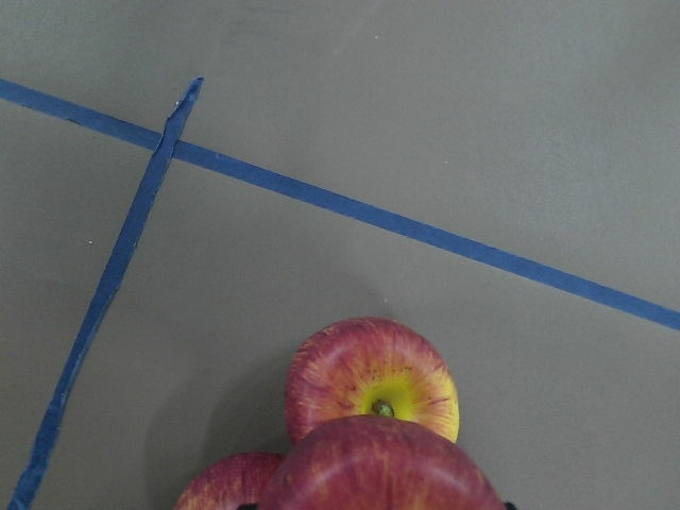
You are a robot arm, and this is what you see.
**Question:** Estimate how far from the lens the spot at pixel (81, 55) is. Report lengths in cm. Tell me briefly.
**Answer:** Looks like 25.4 centimeters.

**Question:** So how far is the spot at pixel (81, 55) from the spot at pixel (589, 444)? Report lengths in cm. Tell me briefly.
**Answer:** Roughly 32.8 centimeters in a straight line.

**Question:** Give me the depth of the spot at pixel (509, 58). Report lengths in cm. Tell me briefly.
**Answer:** Roughly 28.0 centimeters from the viewpoint.

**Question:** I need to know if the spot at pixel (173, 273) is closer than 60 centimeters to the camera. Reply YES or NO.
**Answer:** YES

